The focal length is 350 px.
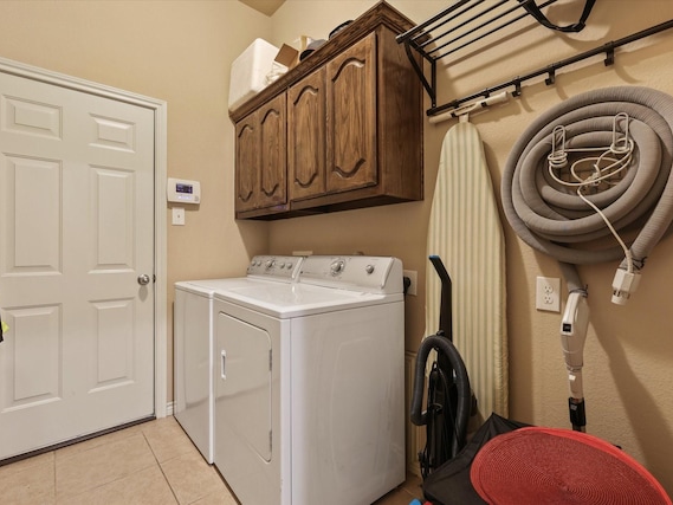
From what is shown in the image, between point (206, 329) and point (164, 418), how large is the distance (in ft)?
3.41

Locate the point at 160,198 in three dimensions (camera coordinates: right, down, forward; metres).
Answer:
(-1.16, -0.36, 2.35)

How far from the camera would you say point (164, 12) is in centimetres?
238

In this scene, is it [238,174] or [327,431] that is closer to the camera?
[327,431]

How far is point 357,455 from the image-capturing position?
1442mm

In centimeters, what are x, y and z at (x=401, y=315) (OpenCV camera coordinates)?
(31, 30, 163)

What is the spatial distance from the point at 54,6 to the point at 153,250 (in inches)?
57.6

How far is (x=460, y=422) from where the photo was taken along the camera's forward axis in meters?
1.17

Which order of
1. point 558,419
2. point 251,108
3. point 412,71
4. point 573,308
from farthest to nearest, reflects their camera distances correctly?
point 251,108, point 412,71, point 558,419, point 573,308

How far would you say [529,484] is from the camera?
794mm

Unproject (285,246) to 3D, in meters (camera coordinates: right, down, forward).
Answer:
(-0.38, -0.05, 2.67)

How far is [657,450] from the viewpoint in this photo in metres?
1.03

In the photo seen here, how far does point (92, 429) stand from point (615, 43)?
3125 millimetres

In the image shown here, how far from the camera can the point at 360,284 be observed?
167 centimetres

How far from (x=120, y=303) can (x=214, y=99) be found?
156 cm

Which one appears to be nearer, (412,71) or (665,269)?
(665,269)

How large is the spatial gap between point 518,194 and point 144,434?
7.95ft

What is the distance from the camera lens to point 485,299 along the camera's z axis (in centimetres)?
138

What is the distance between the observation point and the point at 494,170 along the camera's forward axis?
1.41 m

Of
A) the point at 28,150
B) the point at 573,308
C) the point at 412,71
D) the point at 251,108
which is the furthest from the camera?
the point at 251,108

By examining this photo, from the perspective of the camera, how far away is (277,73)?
7.38ft

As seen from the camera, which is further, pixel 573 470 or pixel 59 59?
pixel 59 59

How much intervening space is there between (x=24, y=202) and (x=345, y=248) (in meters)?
1.78
